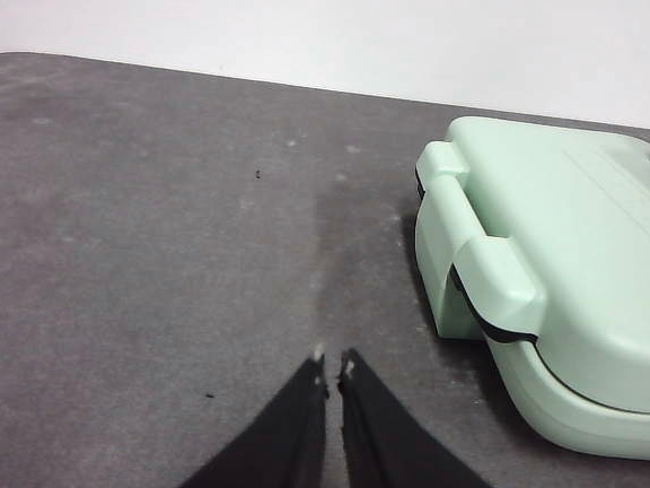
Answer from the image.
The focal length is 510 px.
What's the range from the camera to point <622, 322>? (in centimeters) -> It's roughly 20.1 centimeters from the lens.
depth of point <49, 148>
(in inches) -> Somewhere near 17.6 inches.
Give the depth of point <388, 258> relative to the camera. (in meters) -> The depth is 0.372 meters.
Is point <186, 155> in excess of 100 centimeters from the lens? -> no
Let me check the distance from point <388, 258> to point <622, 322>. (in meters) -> Roughly 0.187 meters in a straight line.
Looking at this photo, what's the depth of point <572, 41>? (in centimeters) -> Approximately 67.8 centimeters.
